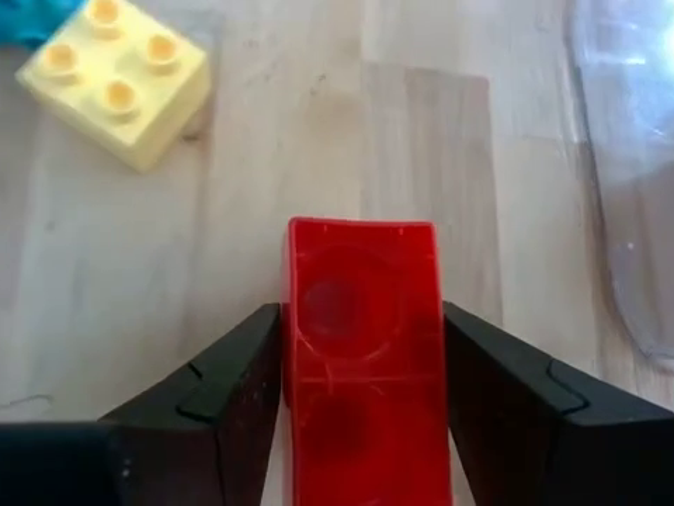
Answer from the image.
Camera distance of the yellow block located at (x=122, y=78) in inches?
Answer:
roughly 4.2 inches
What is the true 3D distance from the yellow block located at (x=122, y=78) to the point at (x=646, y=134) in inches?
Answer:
roughly 6.7 inches
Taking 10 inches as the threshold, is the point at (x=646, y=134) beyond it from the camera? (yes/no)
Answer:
no
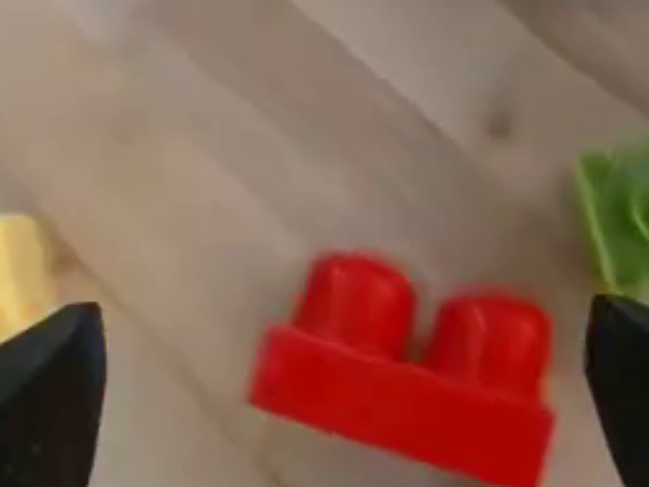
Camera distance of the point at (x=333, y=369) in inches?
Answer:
roughly 6.9 inches
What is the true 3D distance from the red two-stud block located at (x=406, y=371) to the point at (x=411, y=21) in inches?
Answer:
roughly 3.4 inches
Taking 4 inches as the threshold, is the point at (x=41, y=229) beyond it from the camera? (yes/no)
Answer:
yes
